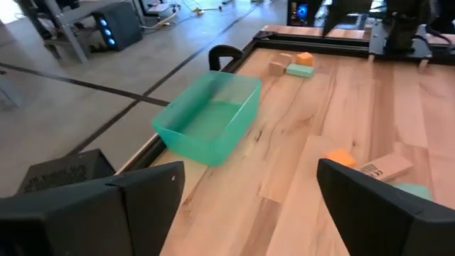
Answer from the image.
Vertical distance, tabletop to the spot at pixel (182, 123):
18 millimetres
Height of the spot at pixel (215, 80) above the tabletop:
47 millimetres
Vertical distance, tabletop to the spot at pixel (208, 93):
25 millimetres
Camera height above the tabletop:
294 millimetres
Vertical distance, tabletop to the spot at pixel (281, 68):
18 millimetres
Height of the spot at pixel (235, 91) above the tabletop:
30 millimetres
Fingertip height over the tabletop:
205 millimetres
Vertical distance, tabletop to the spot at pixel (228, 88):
36 millimetres
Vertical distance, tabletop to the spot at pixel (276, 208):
0 millimetres
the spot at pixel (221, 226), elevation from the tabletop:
0 millimetres
